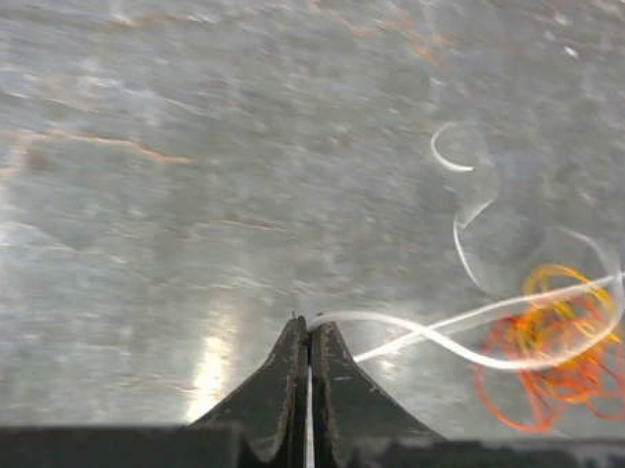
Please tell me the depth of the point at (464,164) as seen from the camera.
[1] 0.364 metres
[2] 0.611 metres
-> 1
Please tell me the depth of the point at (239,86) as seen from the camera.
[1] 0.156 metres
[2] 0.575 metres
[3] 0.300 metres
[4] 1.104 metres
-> 3
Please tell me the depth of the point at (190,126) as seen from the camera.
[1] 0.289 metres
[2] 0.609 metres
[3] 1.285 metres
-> 1
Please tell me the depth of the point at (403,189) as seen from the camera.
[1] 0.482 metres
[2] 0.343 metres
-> 2
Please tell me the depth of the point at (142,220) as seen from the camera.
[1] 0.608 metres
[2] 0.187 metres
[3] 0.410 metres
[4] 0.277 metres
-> 4
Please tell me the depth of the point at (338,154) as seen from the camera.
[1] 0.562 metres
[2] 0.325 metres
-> 2
